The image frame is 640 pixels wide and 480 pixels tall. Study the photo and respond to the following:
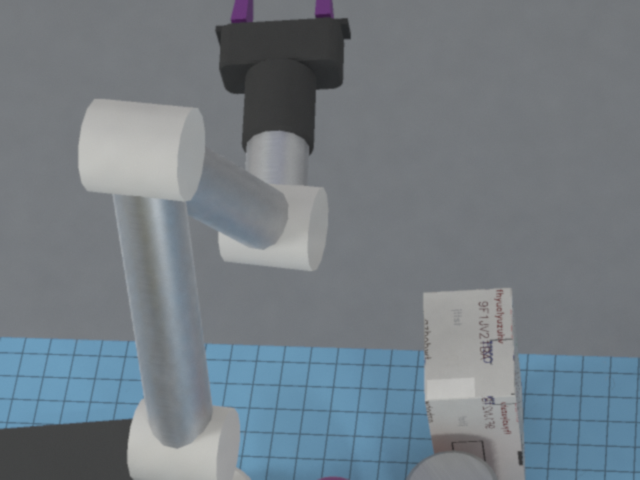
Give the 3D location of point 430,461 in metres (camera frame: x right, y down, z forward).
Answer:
(0.084, 0.168, 1.702)

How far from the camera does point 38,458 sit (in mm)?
1866

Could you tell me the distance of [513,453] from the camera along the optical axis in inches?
68.75

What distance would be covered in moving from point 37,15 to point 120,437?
1435 millimetres

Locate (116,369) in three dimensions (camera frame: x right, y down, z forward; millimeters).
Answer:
(-174, 111, 1916)

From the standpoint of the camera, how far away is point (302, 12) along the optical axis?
123.54 inches

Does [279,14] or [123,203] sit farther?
[279,14]

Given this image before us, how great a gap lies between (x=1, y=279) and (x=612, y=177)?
80.8cm

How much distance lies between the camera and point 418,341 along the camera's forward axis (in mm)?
2807

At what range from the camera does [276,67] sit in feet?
5.769

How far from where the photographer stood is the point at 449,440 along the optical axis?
173.1 cm

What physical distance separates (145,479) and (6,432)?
0.226 m

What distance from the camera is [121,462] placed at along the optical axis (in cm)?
185.4

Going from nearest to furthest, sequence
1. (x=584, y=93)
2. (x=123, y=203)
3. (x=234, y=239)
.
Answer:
(x=123, y=203), (x=234, y=239), (x=584, y=93)

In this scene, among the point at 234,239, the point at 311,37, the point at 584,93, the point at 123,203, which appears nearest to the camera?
the point at 123,203

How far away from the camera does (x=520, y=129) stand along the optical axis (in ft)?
9.757

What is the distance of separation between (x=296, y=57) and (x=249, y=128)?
7.3 centimetres

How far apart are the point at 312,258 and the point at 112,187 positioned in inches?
9.14

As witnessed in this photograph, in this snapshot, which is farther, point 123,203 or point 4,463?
point 4,463

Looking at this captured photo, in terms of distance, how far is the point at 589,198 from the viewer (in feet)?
9.504

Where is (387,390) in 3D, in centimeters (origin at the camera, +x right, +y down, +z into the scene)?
(5.6, 12.5, 187.0)

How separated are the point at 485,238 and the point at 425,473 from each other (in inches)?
47.50

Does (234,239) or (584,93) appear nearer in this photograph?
(234,239)
